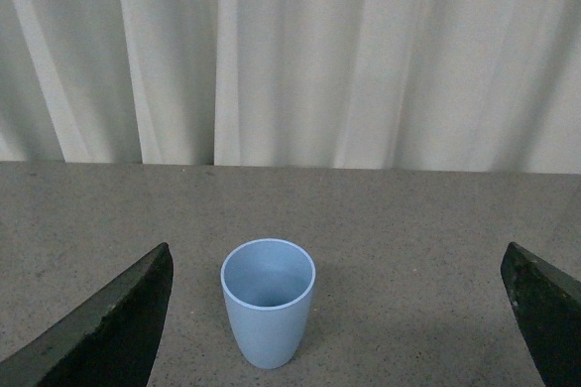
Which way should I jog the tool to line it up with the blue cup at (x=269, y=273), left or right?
Left
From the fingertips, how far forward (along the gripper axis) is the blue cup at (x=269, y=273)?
0.204 meters
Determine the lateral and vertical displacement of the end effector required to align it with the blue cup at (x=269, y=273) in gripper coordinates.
Left by 0.034 meters and down by 0.203 meters
